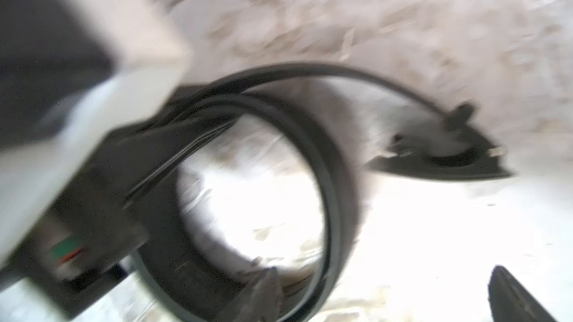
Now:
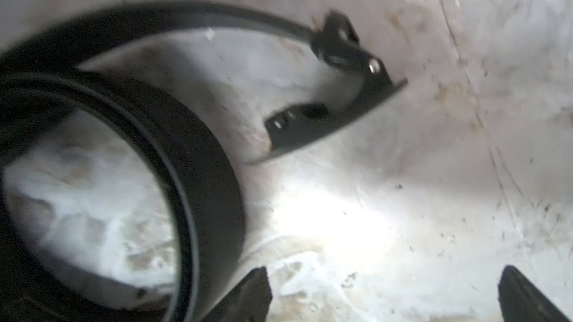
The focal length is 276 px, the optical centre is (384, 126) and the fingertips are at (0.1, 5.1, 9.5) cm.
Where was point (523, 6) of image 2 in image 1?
out of view
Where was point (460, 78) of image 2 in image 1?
[559, 115]
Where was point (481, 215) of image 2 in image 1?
[566, 243]
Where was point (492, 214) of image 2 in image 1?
out of view
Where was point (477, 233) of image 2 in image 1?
[560, 259]
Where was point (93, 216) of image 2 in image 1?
[230, 192]
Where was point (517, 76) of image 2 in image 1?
out of view
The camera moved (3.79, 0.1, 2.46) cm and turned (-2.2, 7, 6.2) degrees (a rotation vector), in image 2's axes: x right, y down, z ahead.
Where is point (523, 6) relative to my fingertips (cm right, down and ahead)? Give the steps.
Match in image 1: out of view, so can't triangulate
Depth ≈ 12.9 cm
Right of the camera ≈ 6.5 cm
Down from the camera ≈ -5.3 cm
Offset = (right, down, depth) - fingertips = (6.5, -5.3, 12.9) - (0.1, 5.1, 9.5) = (6.4, -10.4, 3.4) cm
Is that point where the fingertips would close? no
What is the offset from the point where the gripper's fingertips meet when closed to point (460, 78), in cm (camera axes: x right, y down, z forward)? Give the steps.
Match in image 1: (559, 115)
Lens distortion: small
Without the rotation = (559, 115) rotated by (2.2, -7, -6.2) degrees = (513, 89)
Disparity in x = 513 - 460 = 53 px
Pixels from centre = 513 - 384 = 129 px
Depth = (focal length * move right - pixels from centre * move ahead) / disparity = (276 * 3.79 - 129 * 2.46) / 53 = (1046.04 - 317.34) / 53 = 728.7 / 53 = 13.7 cm
Right of the camera ≈ 3.8 cm
Down from the camera ≈ -2.2 cm
Offset = (right, down, depth) - fingertips = (3.8, -2.2, 13.7) - (0.1, 5.1, 9.5) = (3.7, -7.3, 4.2) cm
Is that point where the fingertips would close? no
